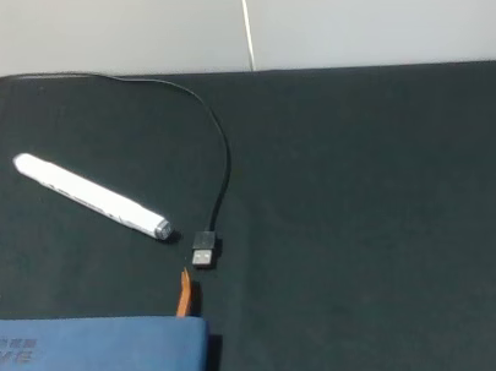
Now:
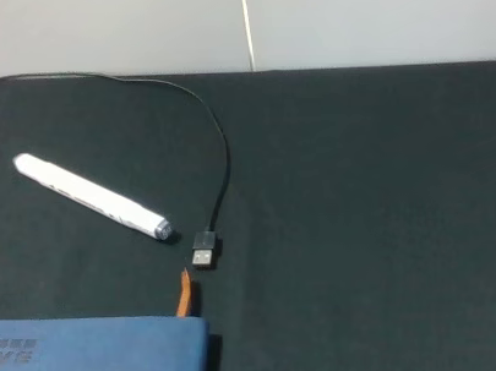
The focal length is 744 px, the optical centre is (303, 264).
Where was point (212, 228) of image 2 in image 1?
[212, 228]
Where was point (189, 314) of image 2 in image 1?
[188, 314]
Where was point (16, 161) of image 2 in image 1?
[16, 160]
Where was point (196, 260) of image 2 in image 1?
[196, 260]
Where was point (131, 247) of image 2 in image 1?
[131, 247]
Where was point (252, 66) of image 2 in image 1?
[252, 66]
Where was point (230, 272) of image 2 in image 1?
[230, 272]
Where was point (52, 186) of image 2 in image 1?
[51, 186]
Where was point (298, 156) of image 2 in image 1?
[298, 155]
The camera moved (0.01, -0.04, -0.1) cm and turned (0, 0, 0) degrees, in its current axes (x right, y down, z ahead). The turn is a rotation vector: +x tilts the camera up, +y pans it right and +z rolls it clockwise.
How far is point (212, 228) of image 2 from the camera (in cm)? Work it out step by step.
Match in image 1: (212, 228)
Lens distortion: small
With the camera's turn undone = (212, 228) rotated by (0, 0, 0) degrees = (212, 228)
Parallax in x = 212 - 212 = 0 px, too small to triangulate
Depth ≈ 53.1 cm
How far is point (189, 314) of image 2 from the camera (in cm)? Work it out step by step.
Match in image 1: (188, 314)
Lens distortion: small
With the camera's turn undone = (188, 314) rotated by (0, 0, 0) degrees = (188, 314)
Parallax in x = 188 - 189 = -1 px, too small to triangulate
Depth ≈ 46.9 cm
